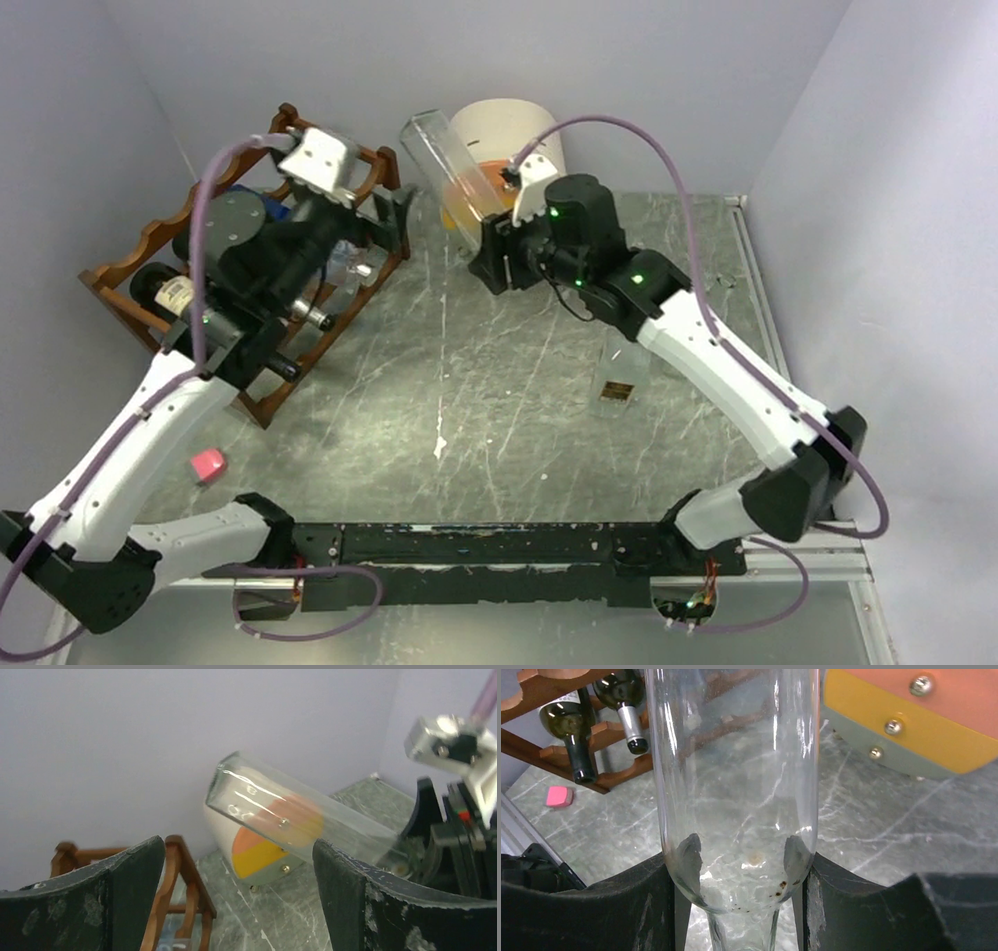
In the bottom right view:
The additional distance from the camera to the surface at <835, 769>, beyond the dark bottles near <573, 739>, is 80 mm.
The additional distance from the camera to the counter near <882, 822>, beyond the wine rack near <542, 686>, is 136 mm.
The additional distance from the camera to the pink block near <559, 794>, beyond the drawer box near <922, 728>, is 223 mm.
